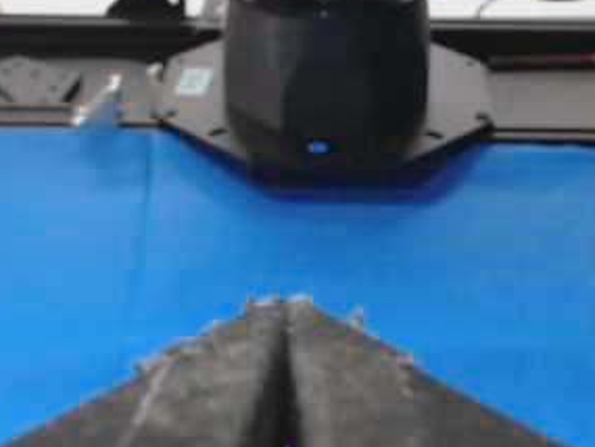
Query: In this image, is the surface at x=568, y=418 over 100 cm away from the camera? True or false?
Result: False.
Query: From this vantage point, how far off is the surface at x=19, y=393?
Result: 54.2 cm.
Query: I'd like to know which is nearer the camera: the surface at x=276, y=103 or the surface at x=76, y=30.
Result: The surface at x=276, y=103.
